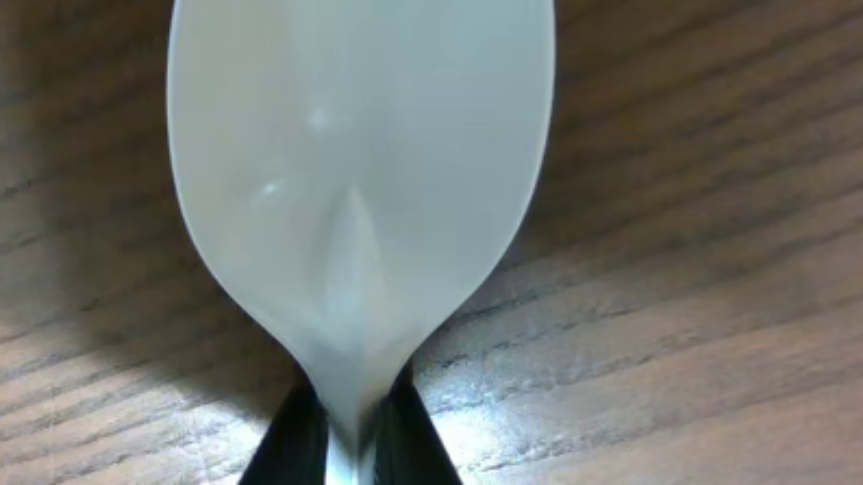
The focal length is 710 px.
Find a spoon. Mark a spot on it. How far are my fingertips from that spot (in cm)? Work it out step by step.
Where the fingertips would meet: at (344, 441), depth ≈ 9.5 cm
Spoon: at (364, 31), depth ≈ 7.6 cm
Ahead = object depth − fingertip depth = 7.6 − 9.5 = -1.9 cm
Right of the fingertips ≈ 0.2 cm
Down from the fingertips ≈ -5.1 cm
Total distance = √(ahead² + right² + down²) = √((-1.9)² + 0.2² + (-5.1)²) = 5.4 cm
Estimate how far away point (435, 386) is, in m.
0.095
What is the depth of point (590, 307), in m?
0.090
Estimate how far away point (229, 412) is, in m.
0.097
